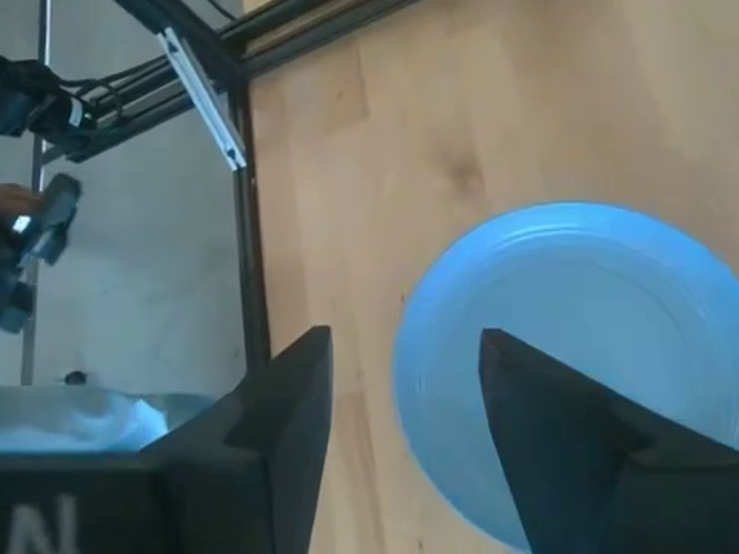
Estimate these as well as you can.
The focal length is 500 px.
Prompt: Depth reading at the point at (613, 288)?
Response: 37.4 centimetres

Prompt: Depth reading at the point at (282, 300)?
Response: 50.0 centimetres

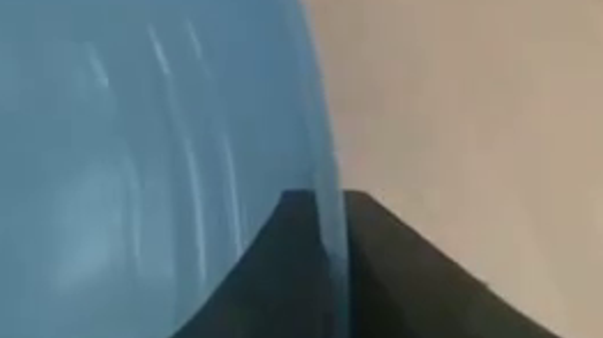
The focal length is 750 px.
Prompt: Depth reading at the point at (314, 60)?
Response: 23.4 centimetres

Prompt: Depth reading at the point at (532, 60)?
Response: 23.8 centimetres

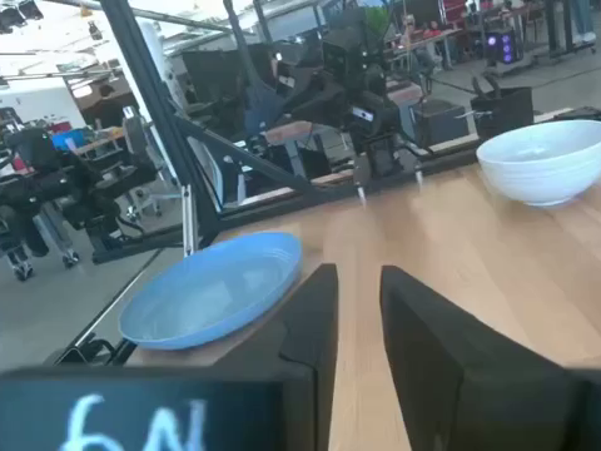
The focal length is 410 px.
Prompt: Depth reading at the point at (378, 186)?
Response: 73.3 centimetres

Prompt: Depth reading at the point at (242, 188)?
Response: 86.9 centimetres

